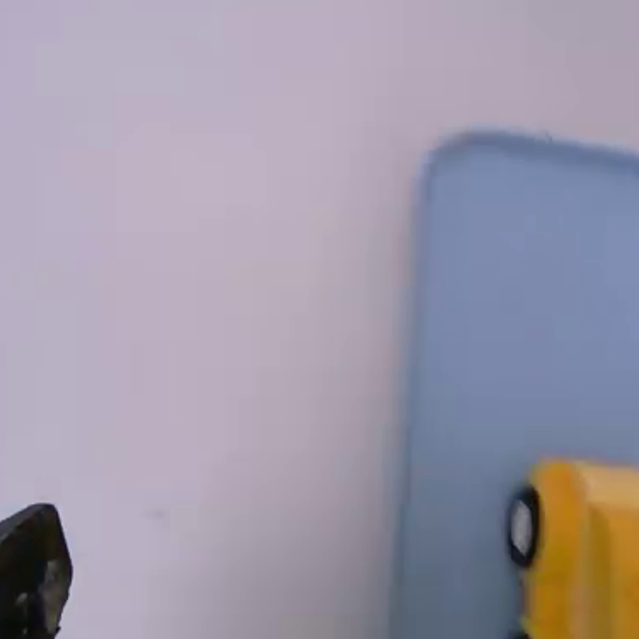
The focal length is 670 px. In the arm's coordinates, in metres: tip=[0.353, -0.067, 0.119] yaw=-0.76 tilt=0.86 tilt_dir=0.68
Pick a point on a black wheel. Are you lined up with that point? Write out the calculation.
Black wheel: pixel (522, 517)
Going straight down, the gripper lands at: (333, 559)
Offset right in the image ≈ 0.067 m
Offset up in the image ≈ 0.014 m
Image right, in the arm's axes = (cos(yaw), sin(yaw)) = (cos(-0.76), sin(-0.76)) = (0.725, -0.689)
Image up, in the arm's axes = (-sin(yaw), cos(yaw)) = (0.689, 0.725)
Move = offset right * image right + offset up * image up = 0.067 * (0.725, -0.689) + 0.014 * (0.689, 0.725) = (0.058, -0.036) m
New position = tip + move = (0.353, -0.067) + (0.058, -0.036) = (0.411, -0.103) m
Distance to move = sqrt(0.058^2 + (-0.036)^2) = 0.068 m
Lined up (within 0.02 m)? 0.068 >= 0.02, so no
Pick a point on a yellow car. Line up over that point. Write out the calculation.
Yellow car: pixel (610, 549)
Going straight down, the gripper lands at: (333, 559)
Offset right in the image ≈ 0.078 m
Offset up in the image ≈ 0.001 m
Image right, in the arm's axes = (cos(yaw), sin(yaw)) = (cos(-0.76), sin(-0.76)) = (0.725, -0.689)
Image up, in the arm's axes = (-sin(yaw), cos(yaw)) = (0.689, 0.725)
Move = offset right * image right + offset up * image up = 0.078 * (0.725, -0.689) + 0.001 * (0.689, 0.725) = (0.057, -0.053) m
New position = tip + move = (0.353, -0.067) + (0.057, -0.053) = (0.410, -0.120) m
Distance to move = sqrt(0.057^2 + (-0.053)^2) = 0.078 m
Lined up before moving (within 0.02 m)? 0.078 >= 0.02, so no
